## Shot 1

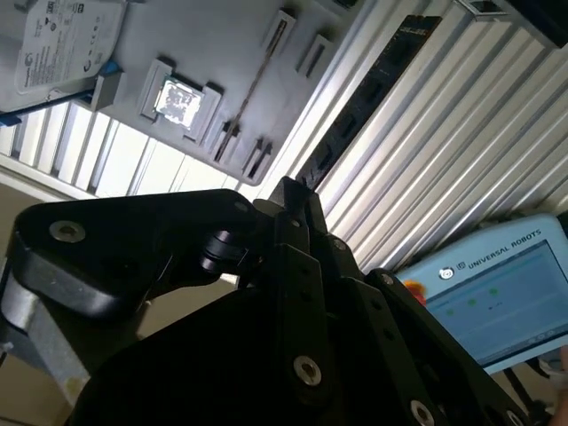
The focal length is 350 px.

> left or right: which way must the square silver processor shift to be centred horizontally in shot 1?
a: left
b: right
b
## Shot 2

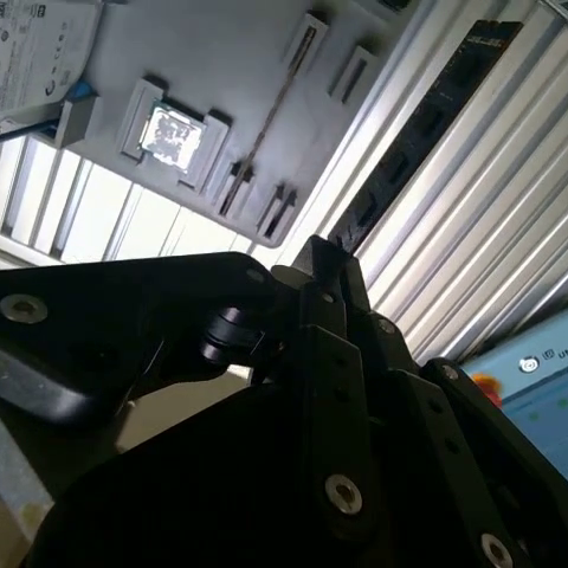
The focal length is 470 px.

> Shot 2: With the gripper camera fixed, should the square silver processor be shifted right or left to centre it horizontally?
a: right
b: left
a
